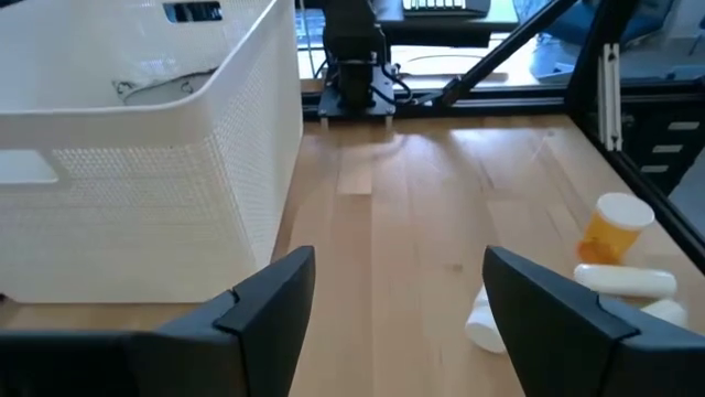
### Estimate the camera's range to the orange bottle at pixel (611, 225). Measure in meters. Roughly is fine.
0.33 meters

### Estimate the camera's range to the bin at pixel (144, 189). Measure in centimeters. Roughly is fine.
24 centimeters

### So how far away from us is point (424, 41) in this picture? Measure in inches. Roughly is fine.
31 inches

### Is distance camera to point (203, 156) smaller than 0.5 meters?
yes

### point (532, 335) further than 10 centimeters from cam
no

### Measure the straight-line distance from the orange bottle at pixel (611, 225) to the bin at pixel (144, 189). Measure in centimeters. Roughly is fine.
39 centimeters

